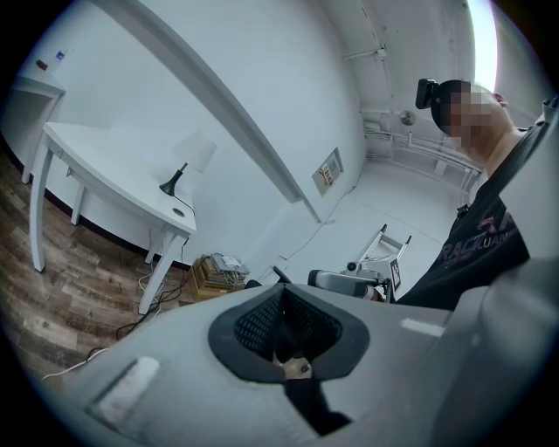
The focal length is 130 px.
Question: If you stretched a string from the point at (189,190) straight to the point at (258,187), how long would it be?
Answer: roughly 23.8 inches

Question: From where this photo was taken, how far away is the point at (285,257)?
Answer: roughly 75.0 inches

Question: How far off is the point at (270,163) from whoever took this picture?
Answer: roughly 47.4 inches

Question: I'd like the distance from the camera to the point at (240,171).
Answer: roughly 42.4 inches

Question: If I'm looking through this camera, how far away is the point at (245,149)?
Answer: roughly 40.0 inches

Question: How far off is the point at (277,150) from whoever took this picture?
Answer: roughly 40.8 inches

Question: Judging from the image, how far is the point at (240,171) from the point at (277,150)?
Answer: roughly 14.2 inches

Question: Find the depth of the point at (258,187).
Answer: roughly 49.1 inches

